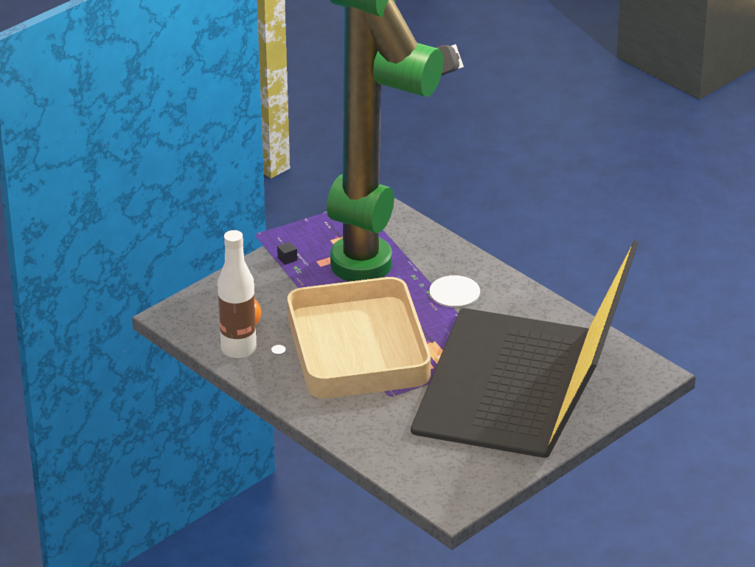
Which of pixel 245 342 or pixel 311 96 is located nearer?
pixel 245 342

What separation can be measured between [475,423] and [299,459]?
1379mm

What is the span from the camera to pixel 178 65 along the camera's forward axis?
4.779m

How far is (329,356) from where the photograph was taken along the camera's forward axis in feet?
14.418

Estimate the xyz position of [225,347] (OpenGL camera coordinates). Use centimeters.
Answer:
(-25.4, -10.7, -439.6)

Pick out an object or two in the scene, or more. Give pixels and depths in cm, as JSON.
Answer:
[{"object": "coaster", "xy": [454, 291], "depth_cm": 453.8}, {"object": "cube", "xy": [287, 253], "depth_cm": 459.7}]

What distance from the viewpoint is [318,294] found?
4.495 m

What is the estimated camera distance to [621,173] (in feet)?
21.071

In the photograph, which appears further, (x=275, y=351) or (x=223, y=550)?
(x=223, y=550)

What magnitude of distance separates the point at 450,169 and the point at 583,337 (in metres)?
2.063

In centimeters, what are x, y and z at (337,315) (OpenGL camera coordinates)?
(-6.9, -5.5, -448.6)

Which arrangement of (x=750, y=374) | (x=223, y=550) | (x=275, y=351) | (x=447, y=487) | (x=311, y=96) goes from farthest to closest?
(x=311, y=96) > (x=750, y=374) > (x=223, y=550) > (x=275, y=351) > (x=447, y=487)

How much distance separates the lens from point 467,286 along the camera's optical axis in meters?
4.549

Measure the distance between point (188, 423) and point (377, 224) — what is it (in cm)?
93.1

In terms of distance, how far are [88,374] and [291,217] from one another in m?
1.386

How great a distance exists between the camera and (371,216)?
14.677 feet

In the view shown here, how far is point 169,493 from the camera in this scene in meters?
5.316

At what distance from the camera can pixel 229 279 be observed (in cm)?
431.2
